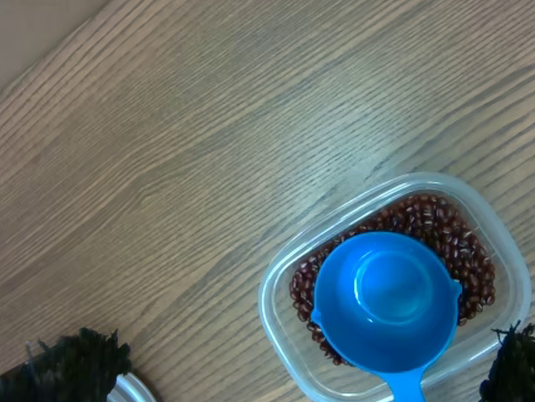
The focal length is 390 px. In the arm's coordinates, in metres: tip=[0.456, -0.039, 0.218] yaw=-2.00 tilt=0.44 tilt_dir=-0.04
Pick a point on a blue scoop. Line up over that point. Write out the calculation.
Blue scoop: pixel (386, 288)
Going straight down, the gripper lands at: (353, 255)
Offset right in the picture: about 0.022 m
Offset up in the picture: about -0.024 m
Picture right, in the arm's axes = (cos(yaw), sin(yaw)) = (cos(-2.00), sin(-2.00)) = (-0.416, -0.909)
Picture up, in the arm's axes = (-sin(yaw), cos(yaw)) = (0.909, -0.416)
Move = offset right * picture right + offset up * picture up = 0.022 * (-0.416, -0.909) + (-0.024) * (0.909, -0.416) = (-0.031, -0.010) m
New position = tip + move = (0.456, -0.039) + (-0.031, -0.010) = (0.425, -0.049) m
Length of the move = sqrt((-0.031)^2 + (-0.010)^2) = 0.033 m
Lined up already (within 0.02 m)? 0.033 >= 0.02, so no
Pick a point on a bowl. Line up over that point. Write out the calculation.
Bowl: pixel (342, 388)
Going straight down, the gripper lands at: (353, 255)
Offset right in the picture: about -0.005 m
Offset up in the picture: about -0.087 m
Picture right, in the arm's axes = (cos(yaw), sin(yaw)) = (cos(-2.00), sin(-2.00)) = (-0.416, -0.909)
Picture up, in the arm's axes = (-sin(yaw), cos(yaw)) = (0.909, -0.416)
Move = offset right * picture right + offset up * picture up = -0.005 * (-0.416, -0.909) + (-0.087) * (0.909, -0.416) = (-0.077, 0.041) m
New position = tip + move = (0.456, -0.039) + (-0.077, 0.041) = (0.379, 0.002) m
Length of the move = sqrt((-0.077)^2 + 0.041^2) = 0.087 m
Lined up already (within 0.02 m)? 0.087 >= 0.02, so no
